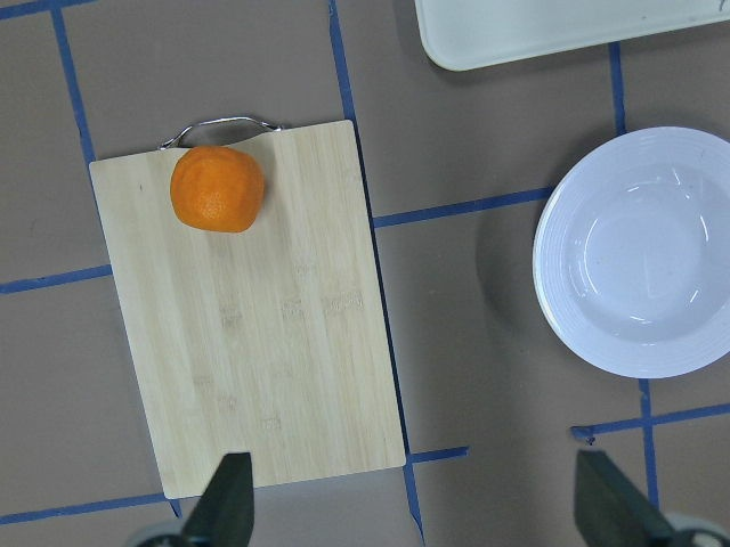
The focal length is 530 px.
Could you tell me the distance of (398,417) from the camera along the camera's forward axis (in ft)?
1.673

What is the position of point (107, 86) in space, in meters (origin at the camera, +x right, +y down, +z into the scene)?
(-0.235, -0.168, 0.472)

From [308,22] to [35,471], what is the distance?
0.510m

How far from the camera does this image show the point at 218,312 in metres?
0.493

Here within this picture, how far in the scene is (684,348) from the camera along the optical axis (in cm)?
48.7

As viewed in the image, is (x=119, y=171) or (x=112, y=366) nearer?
(x=119, y=171)

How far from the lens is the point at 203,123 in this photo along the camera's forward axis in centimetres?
47.5

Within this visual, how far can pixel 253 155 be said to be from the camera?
1.555 feet

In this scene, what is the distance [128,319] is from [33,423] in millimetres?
151

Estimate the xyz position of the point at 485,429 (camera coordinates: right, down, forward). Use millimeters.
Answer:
(114, 155, 521)

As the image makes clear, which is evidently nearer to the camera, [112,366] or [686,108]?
[686,108]

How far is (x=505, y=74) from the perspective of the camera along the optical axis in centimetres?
47.0

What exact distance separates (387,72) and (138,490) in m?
0.474

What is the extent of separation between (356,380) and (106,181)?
292 mm

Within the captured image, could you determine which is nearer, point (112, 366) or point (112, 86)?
point (112, 86)

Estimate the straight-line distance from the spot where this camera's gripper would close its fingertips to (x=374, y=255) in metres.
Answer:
0.341

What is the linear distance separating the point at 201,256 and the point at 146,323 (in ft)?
0.273

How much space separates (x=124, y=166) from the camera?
47.5cm

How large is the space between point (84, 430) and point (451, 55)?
1.637 ft

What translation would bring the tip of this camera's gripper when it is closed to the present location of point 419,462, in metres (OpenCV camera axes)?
(0.037, 0.130, 0.365)

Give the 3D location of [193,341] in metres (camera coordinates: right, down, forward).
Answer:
(-0.166, 0.065, 0.497)

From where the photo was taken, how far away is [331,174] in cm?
47.5

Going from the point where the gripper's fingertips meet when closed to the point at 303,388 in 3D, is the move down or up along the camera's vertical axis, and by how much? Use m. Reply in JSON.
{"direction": "down", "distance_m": 0.052}

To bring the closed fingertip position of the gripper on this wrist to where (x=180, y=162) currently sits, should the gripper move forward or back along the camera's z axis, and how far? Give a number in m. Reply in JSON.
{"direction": "forward", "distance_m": 0.258}

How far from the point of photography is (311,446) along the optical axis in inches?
20.13
